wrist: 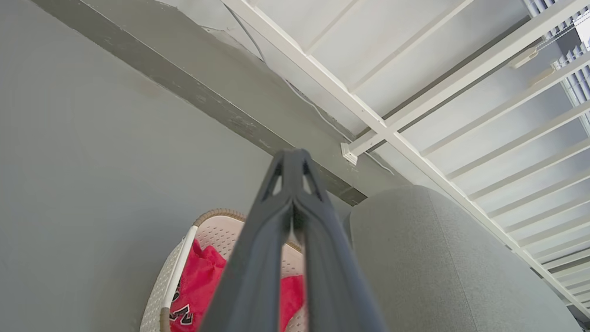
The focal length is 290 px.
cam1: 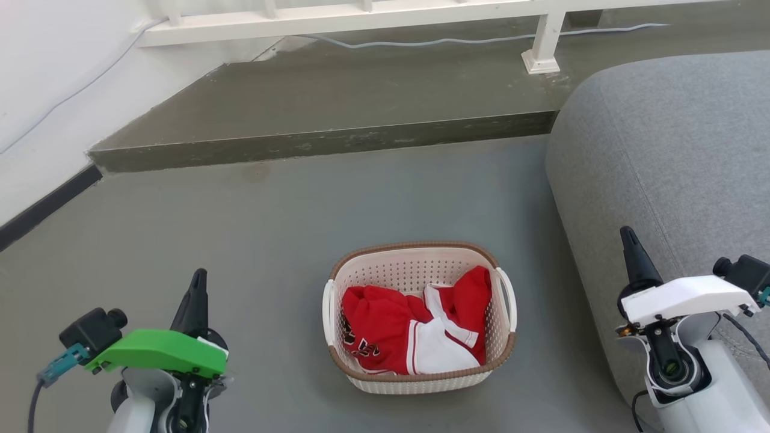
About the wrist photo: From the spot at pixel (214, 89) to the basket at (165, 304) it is 0.52 m.
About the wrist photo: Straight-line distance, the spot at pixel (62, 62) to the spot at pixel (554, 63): 1.33 m.
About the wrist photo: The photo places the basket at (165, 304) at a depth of 0.35 m.
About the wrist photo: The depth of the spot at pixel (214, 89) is 0.73 m.
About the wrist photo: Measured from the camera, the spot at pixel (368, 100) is 1.16 m away.
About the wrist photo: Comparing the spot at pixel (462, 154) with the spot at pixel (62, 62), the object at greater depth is the spot at pixel (462, 154).
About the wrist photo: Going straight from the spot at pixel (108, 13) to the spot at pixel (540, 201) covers 1.71 m.
